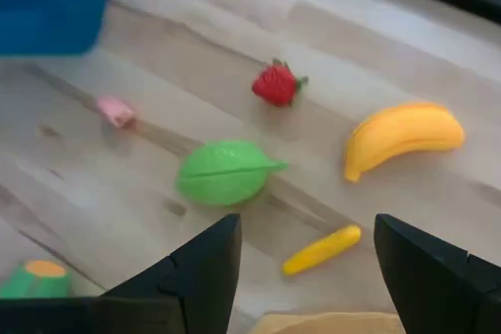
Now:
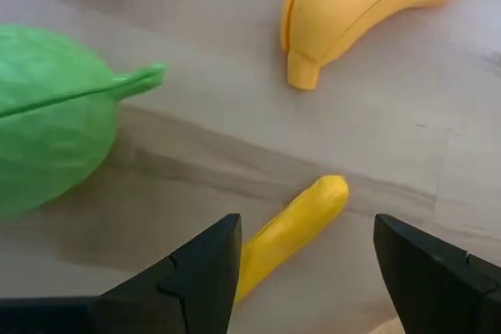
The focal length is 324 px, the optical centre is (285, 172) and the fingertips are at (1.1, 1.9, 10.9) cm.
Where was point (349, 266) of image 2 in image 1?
[356, 277]
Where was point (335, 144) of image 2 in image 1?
[361, 211]
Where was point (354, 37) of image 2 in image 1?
[381, 160]
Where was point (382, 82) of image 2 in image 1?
[398, 186]
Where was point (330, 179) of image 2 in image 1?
[352, 226]
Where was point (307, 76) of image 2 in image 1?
[354, 175]
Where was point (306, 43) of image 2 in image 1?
[354, 160]
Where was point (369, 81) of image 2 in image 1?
[390, 184]
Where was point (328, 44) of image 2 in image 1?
[365, 162]
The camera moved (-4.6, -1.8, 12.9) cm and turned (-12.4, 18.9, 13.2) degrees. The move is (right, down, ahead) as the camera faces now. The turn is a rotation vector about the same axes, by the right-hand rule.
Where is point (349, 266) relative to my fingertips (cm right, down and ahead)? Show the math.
In image 1: (356, 277)
Lens distortion: small
Corrected for the turn = (356, 277) rotated by (12.4, -18.9, -13.2) degrees = (261, 196)
Shift in x = 261 - 349 = -88 px
Pixels from centre = 261 - 285 = -24 px
Depth = (focal length * move right - pixels from centre * move ahead) / shift = (324 * (-4.6) - (-24) * 12.9) / (-88) = (-1490.4 - (-309.6)) / (-88) = -1180.8 / (-88) = 13.4 cm
Right of the camera = (x - centre x) * depth / focal length = (349 - 285) * 13.4 / 324 = 2.6 cm
Down from the camera = (y - centre y) * depth / focal length = (266 - 172) * 13.4 / 324 = 3.9 cm
Offset = (right, down, depth) - fingertips = (2.6, 3.9, 13.4) - (1.1, 1.9, 10.9) = (1.5, 2.0, 2.5) cm
Is that point where the fingertips would close? no
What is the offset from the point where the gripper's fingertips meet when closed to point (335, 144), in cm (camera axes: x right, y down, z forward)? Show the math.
In image 1: (361, 211)
Lens distortion: small
Corrected for the turn = (361, 211) rotated by (12.4, -18.9, -13.2) degrees = (252, 135)
Shift in x = 252 - 335 = -83 px
Pixels from centre = 252 - 285 = -33 px
Depth = (focal length * move right - pixels from centre * move ahead) / shift = (324 * (-4.6) - (-33) * 12.9) / (-83) = (-1490.4 - (-425.7)) / (-83) = -1064.7 / (-83) = 12.8 cm
Right of the camera = (x - centre x) * depth / focal length = (335 - 285) * 12.8 / 324 = 2.0 cm
Down from the camera = (y - centre y) * depth / focal length = (144 - 172) * 12.8 / 324 = -1.1 cm
Offset = (right, down, depth) - fingertips = (2.0, -1.1, 12.8) - (1.1, 1.9, 10.9) = (0.9, -3.0, 1.9) cm
Is that point where the fingertips would close? no
